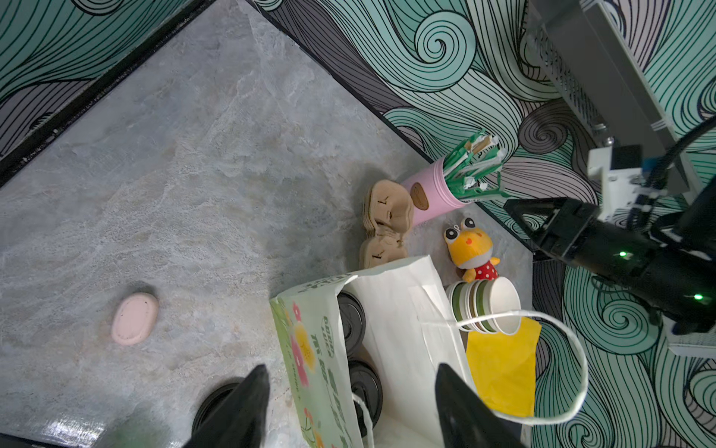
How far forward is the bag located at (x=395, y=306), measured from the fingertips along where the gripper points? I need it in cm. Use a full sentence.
The along-axis distance from the fingertips to the bag located at (x=395, y=306) works out to 18.0 cm.
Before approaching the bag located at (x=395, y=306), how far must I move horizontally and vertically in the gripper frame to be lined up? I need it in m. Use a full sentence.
Aligning the claw with the bag located at (x=395, y=306) in the gripper's frame takes 0.056 m to the right and 0.133 m down.
